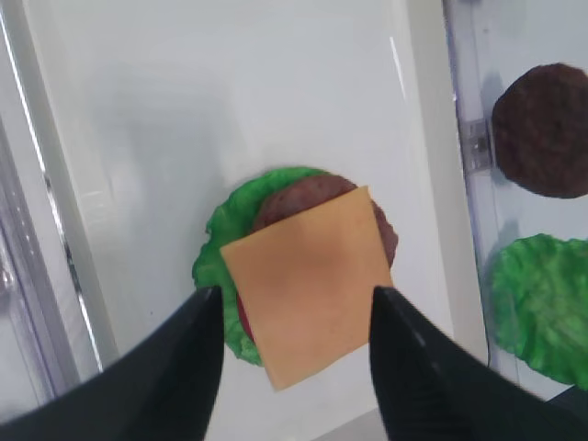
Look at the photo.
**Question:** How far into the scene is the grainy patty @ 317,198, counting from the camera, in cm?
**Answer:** ~25 cm

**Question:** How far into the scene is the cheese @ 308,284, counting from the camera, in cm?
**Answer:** ~23 cm

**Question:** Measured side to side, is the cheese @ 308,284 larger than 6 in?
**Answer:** no

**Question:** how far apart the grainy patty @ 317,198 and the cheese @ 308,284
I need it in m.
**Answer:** ~0.05 m

